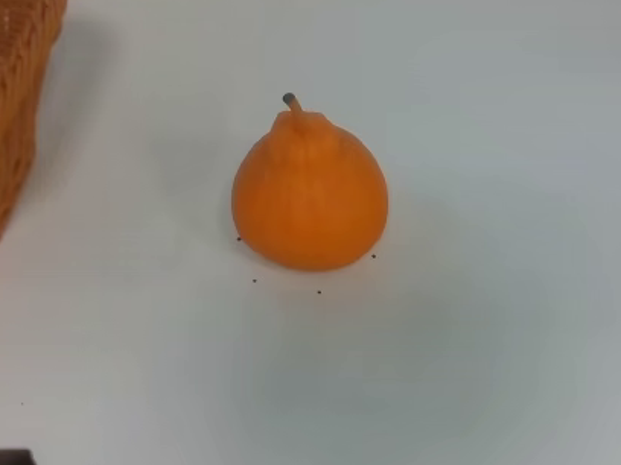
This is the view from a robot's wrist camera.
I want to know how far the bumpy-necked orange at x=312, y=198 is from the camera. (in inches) 18.3 in
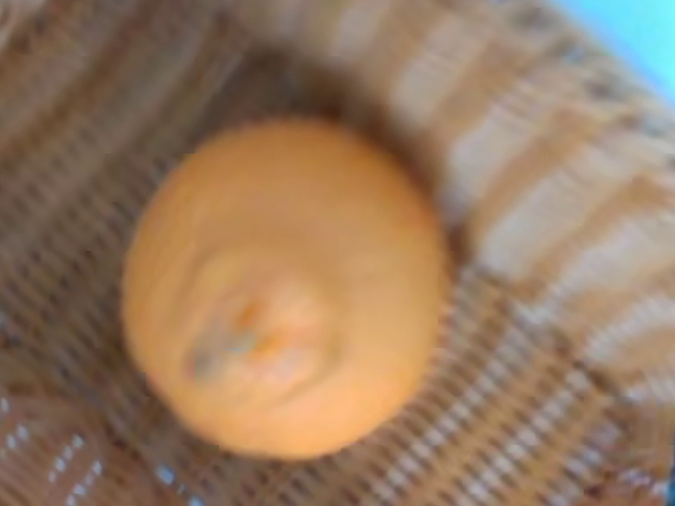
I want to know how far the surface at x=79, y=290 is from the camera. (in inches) 11.6 in
